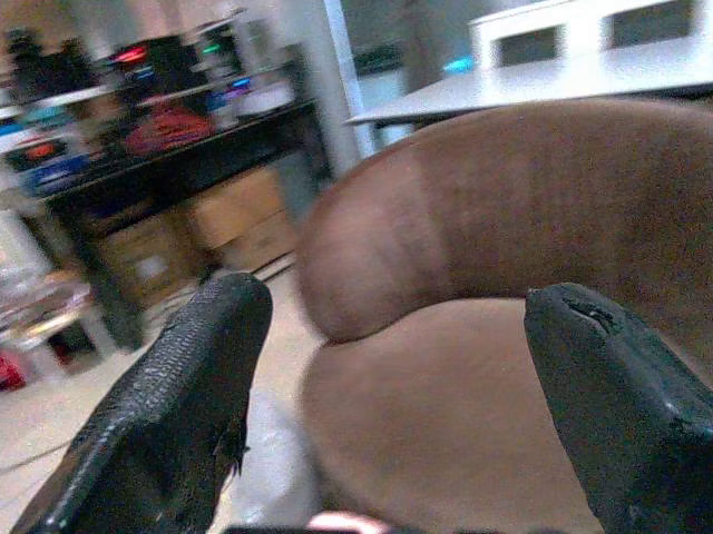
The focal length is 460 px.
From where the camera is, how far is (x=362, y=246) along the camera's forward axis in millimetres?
937

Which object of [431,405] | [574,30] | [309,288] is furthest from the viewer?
[574,30]

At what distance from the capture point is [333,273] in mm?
911

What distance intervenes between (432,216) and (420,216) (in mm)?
26

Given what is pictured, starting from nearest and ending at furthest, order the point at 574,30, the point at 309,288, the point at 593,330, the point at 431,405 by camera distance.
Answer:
1. the point at 593,330
2. the point at 431,405
3. the point at 309,288
4. the point at 574,30

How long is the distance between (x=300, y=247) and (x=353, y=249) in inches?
4.32

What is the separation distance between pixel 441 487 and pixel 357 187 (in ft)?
1.96

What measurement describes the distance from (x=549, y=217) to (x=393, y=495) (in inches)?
22.72

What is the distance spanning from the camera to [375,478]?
0.67 metres

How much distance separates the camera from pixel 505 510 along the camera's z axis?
1.866ft

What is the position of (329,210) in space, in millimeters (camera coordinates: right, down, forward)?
(-65, -113, 946)

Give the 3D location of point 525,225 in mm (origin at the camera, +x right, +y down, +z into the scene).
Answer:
(328, -80, 901)

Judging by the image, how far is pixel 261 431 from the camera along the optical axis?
0.79 meters

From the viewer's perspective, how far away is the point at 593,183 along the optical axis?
2.720 ft

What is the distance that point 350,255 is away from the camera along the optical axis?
3.036 feet

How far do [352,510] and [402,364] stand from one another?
0.829 ft

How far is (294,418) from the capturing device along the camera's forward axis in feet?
2.79

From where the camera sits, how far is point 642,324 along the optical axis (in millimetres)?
76

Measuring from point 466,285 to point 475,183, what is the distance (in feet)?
0.73

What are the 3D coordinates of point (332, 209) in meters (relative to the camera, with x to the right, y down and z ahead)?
(-0.058, -0.115, 0.943)

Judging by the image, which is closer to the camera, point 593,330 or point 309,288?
point 593,330

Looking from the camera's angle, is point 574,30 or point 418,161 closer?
point 418,161

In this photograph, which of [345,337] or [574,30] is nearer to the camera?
[345,337]
